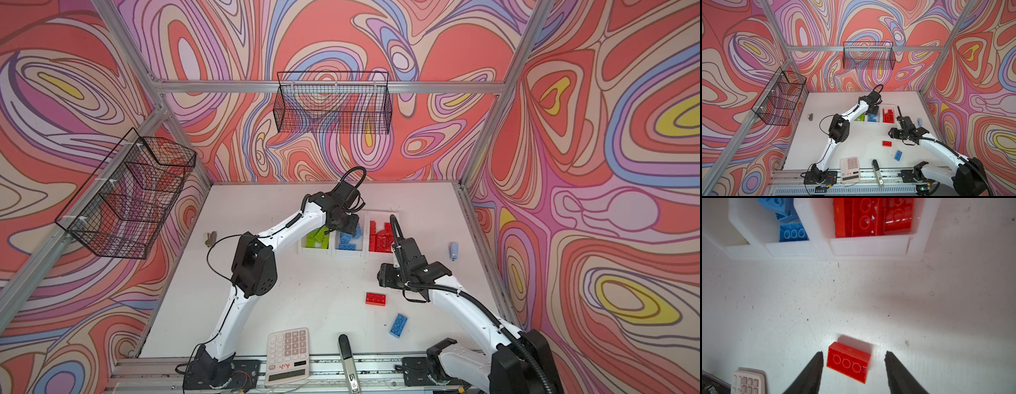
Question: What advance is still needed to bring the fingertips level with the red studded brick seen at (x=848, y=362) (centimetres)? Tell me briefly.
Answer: The red studded brick seen at (x=848, y=362): 4.2 centimeters.

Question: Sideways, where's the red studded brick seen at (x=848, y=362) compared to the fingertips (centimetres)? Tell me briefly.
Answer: From here, 0.6 centimeters left.

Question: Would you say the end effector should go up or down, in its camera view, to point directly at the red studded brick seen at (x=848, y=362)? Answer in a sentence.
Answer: It has to go down to point at the red studded brick seen at (x=848, y=362).

